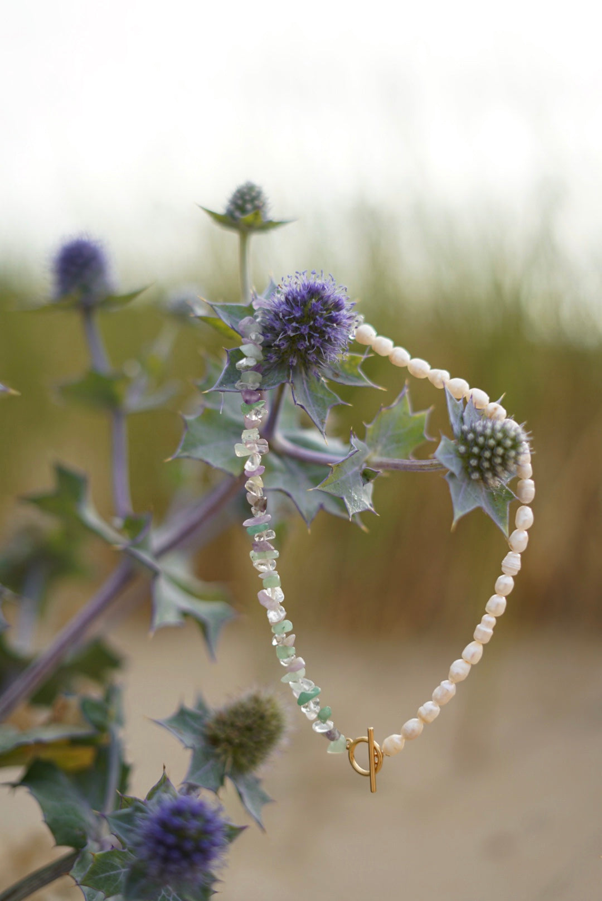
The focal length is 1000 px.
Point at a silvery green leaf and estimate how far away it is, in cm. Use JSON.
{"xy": [74, 503], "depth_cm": 42.7}
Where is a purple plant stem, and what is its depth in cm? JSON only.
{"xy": [121, 465], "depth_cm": 43.9}
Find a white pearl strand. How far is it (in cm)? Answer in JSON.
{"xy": [514, 539], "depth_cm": 33.7}
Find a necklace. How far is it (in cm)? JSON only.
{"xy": [270, 554], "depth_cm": 33.1}
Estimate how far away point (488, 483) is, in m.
0.317
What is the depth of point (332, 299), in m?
0.313
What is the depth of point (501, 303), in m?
0.596
